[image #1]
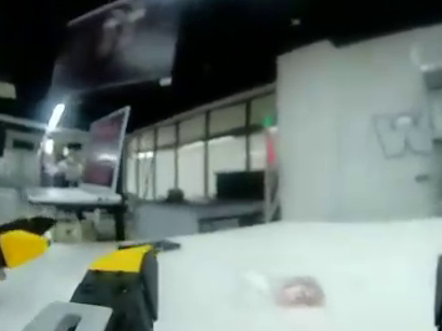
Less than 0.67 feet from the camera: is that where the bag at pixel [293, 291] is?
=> no
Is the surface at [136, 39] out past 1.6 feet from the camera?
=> yes
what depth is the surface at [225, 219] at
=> 8.6 feet
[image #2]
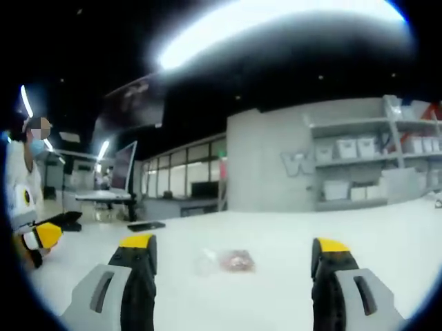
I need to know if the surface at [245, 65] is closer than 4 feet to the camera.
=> no
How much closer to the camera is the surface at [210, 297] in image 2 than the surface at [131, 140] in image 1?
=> 18.5 feet
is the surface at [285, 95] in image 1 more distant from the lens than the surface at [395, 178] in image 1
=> yes
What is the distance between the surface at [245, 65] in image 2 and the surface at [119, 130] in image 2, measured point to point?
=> 6.6 feet
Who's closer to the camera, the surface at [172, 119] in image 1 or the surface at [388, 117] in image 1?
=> the surface at [388, 117] in image 1
